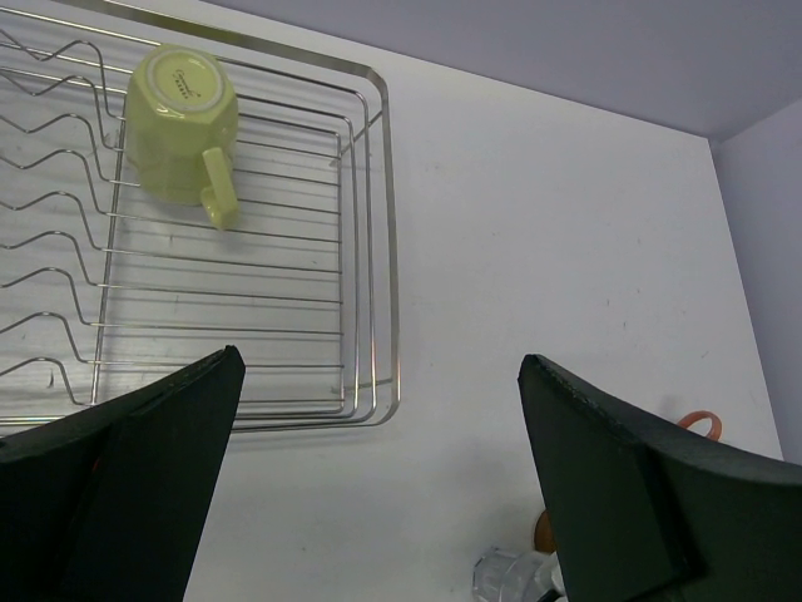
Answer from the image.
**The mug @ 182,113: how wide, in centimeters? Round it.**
8 cm

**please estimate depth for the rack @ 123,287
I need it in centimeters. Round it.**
40 cm

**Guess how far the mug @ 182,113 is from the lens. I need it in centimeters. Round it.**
32 cm

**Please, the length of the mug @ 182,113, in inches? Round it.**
5 in

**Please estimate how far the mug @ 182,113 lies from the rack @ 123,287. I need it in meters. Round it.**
0.16 m

